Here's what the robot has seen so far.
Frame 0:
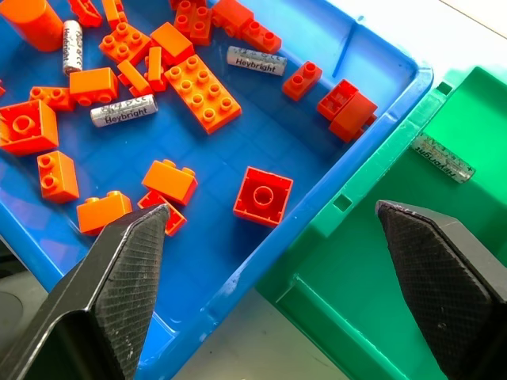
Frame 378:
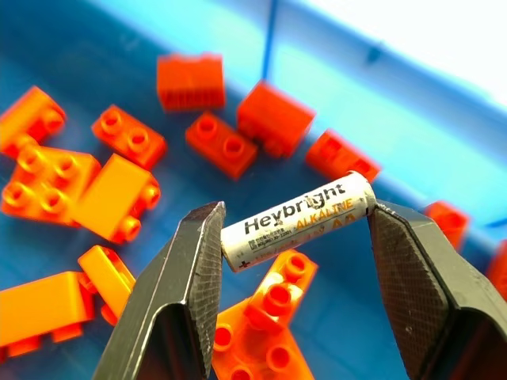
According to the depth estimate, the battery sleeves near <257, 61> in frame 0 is 24 cm from the camera.
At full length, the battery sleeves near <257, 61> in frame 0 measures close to 5 cm.
